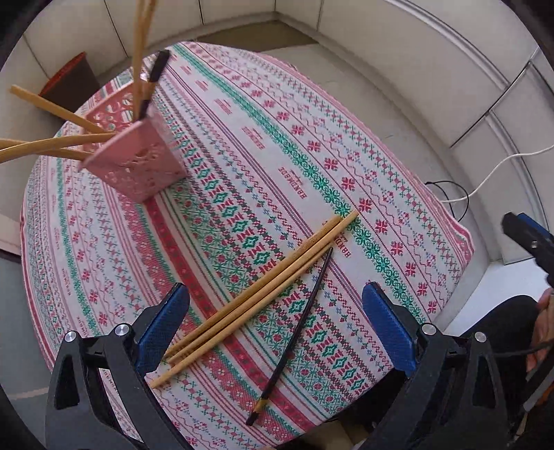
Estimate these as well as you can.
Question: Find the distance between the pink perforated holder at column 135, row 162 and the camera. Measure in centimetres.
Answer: Depth: 14.5 centimetres.

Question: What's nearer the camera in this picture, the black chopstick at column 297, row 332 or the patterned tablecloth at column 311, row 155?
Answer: The black chopstick is the nearer one.

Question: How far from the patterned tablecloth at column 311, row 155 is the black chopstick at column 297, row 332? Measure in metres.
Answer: ~0.179 metres

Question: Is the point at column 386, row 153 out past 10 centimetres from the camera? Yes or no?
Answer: Yes

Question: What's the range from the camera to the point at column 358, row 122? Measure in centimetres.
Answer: It's 24.1 centimetres away.

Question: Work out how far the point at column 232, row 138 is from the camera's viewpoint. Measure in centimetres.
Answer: About 22.5 centimetres.

